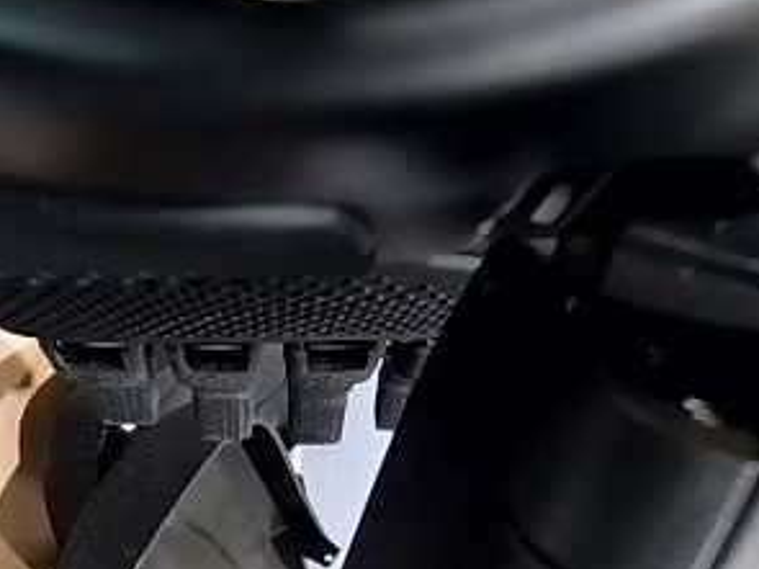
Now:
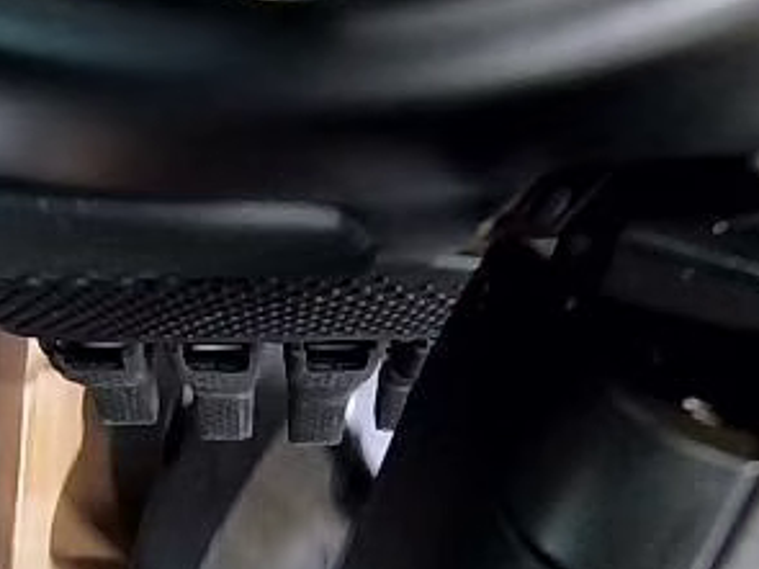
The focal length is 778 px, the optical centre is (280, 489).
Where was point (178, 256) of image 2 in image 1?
on the gripper
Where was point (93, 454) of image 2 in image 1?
[26, 483]
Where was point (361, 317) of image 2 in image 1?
on the gripper
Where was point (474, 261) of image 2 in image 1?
on the gripper
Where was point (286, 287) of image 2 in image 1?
on the gripper
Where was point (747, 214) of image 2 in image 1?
on the gripper
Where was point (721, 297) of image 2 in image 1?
on the gripper
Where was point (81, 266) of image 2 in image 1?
on the gripper
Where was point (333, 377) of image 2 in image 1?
on the gripper
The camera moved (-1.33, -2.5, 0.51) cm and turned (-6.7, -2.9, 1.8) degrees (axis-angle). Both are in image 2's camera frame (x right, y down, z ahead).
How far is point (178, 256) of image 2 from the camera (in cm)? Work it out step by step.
Match in image 1: it moves with the camera, so can't triangulate
Depth by eye ≈ 6.3 cm
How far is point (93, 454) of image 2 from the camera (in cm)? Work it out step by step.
Match in image 1: (26, 483)
Lens distortion: small
Without the rotation = (26, 483) rotated by (6.7, 2.9, -1.8) degrees = (66, 400)
Parallax in y = 400 - 454 = -54 px
Pixels from centre = 400 - 489 = -89 px
Depth = (focal length · move down - pixels from centre · move ahead) / parallax = (778 · (-2.5) - (-89) · 0.51) / (-54) = (-1945 - (-45.39)) / (-54) = -1899.61 / (-54) = 35.2 cm
